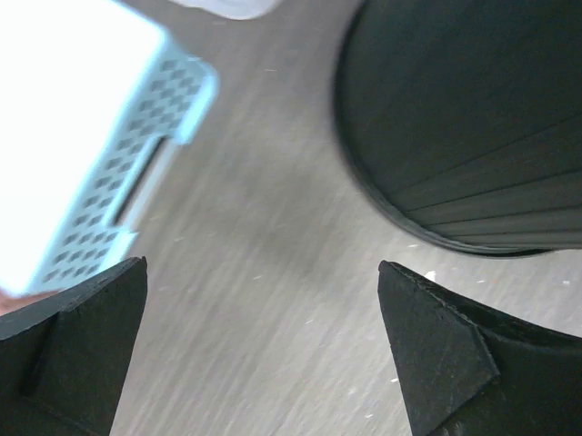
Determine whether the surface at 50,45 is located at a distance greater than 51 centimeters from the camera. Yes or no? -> no
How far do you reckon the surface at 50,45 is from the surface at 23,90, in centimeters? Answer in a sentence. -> Going straight from the surface at 50,45 to the surface at 23,90 covers 3.3 centimeters.
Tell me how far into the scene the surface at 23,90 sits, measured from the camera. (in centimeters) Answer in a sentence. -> From the viewpoint of this photo, the surface at 23,90 is 23.4 centimeters away.
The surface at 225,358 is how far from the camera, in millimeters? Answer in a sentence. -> The surface at 225,358 is at a depth of 313 millimeters.
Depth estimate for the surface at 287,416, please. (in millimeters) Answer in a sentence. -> The depth of the surface at 287,416 is 310 millimeters.
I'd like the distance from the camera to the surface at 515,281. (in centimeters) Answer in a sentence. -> The surface at 515,281 sits 30.1 centimeters from the camera.
